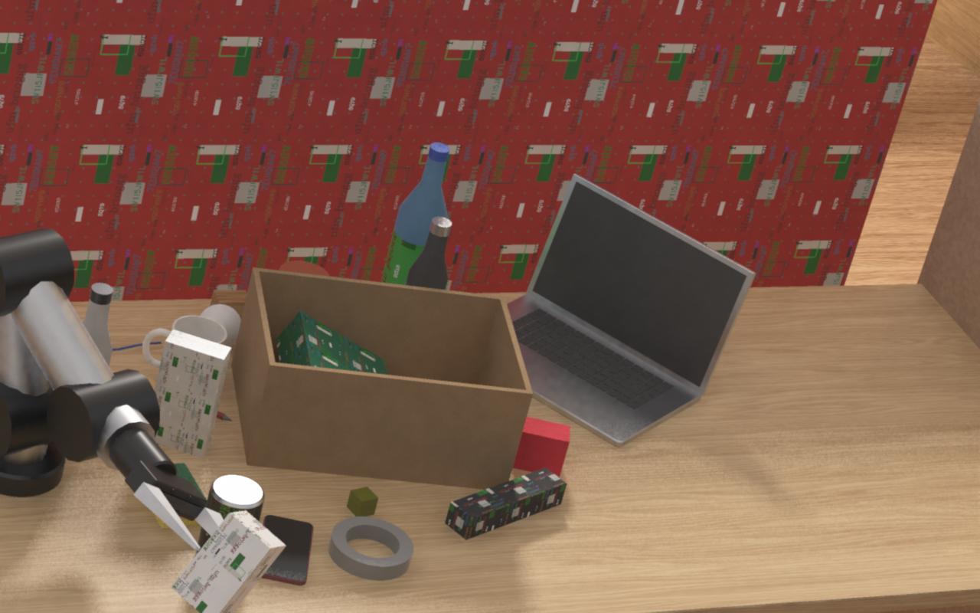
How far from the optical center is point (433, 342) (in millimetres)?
4893

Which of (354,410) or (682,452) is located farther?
(682,452)

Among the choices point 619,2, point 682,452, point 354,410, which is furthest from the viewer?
point 619,2

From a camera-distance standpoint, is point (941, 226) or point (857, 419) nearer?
point (857, 419)

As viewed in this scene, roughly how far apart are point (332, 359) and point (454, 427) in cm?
21.4

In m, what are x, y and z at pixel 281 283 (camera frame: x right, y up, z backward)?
(-0.304, 0.034, -4.798)

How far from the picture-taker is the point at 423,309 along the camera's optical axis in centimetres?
485.9

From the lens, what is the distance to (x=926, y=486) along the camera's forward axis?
5.025m

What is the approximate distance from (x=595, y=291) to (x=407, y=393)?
0.619 meters

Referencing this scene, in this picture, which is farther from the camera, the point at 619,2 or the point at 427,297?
the point at 619,2

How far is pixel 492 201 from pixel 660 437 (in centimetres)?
64.0

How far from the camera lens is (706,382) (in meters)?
5.076

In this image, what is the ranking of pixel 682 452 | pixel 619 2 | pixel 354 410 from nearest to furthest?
1. pixel 354 410
2. pixel 682 452
3. pixel 619 2

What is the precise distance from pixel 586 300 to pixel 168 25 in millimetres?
782

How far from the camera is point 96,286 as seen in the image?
14.841ft

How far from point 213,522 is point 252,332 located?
1.662ft

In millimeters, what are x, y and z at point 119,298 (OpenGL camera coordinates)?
(-588, 13, -5240)

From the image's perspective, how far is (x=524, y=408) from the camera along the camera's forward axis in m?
4.674

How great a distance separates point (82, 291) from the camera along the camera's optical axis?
5205 mm

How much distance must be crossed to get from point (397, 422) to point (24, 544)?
58.2 centimetres

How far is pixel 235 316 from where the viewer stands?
191.89 inches

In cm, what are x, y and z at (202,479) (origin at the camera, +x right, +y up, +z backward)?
(-40.1, -24.1, -459.9)

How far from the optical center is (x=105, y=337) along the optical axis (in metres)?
4.547
